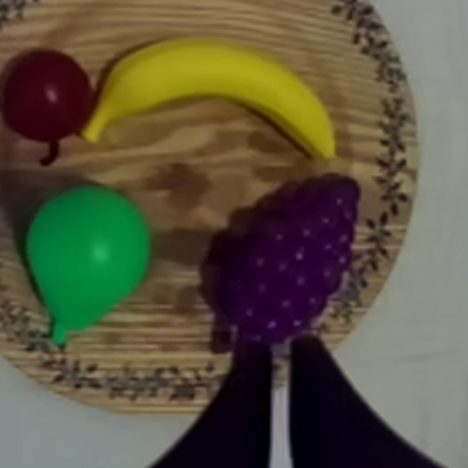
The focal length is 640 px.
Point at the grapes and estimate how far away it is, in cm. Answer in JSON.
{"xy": [290, 260], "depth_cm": 40.1}
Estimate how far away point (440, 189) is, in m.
0.478
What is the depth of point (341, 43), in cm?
43.3
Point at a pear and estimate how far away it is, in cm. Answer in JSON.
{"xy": [90, 252], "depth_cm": 34.7}
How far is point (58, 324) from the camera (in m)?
0.383
